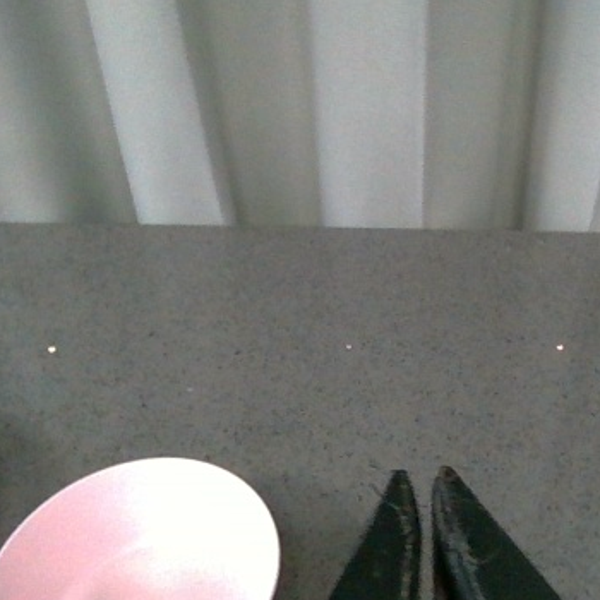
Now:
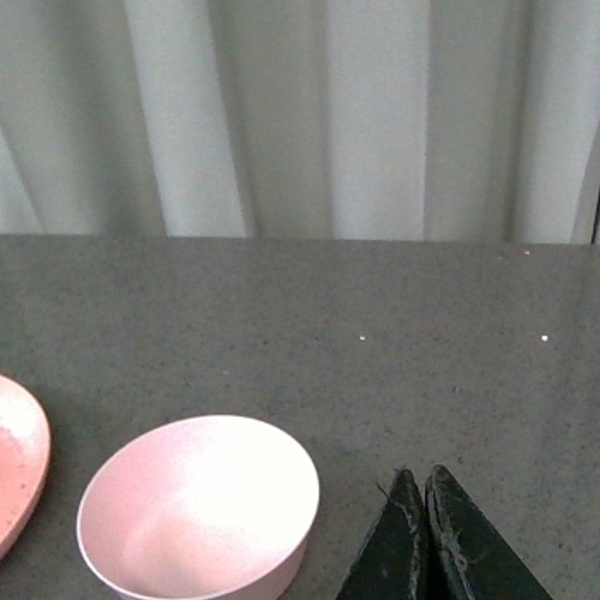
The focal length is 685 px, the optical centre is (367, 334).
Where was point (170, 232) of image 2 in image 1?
[140, 218]
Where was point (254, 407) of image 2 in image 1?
[219, 433]
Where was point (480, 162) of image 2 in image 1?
[487, 140]
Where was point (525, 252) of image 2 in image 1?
[538, 242]
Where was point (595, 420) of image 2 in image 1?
out of view
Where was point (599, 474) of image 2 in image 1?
out of view
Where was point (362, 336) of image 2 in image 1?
[349, 345]
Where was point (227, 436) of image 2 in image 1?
[176, 480]
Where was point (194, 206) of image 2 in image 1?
[166, 190]
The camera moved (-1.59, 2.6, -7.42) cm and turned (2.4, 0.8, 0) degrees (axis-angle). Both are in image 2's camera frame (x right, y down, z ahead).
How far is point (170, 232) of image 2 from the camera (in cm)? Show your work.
In image 1: (140, 218)
Lens distortion: small
Corrected for the turn = (140, 218) rotated by (-2.4, -0.8, 0) degrees = (131, 247)
Disparity in x = 131 - 170 = -39 px
Pixels from centre = 131 - 367 = -236 px
Depth = (focal length * move right - pixels from centre * move ahead) / disparity = (685 * (-1.59) - (-236) * (-7.42)) / (-39) = (-1089.15 - 1751.12) / (-39) = -2840.27 / (-39) = 72.8 cm
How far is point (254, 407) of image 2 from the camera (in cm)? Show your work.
In image 1: (219, 433)
Lens distortion: small
Corrected for the turn = (219, 433) rotated by (-2.4, -0.8, 0) degrees = (208, 463)
Disparity in y = 463 - 407 = 56 px
Pixels from centre = 463 - 334 = 129 px
Depth = (focal length * move down - pixels from centre * move ahead) / disparity = (685 * 2.6 - 129 * (-7.42)) / 56 = (1781 - (-957.18)) / 56 = 2738.18 / 56 = 48.9 cm
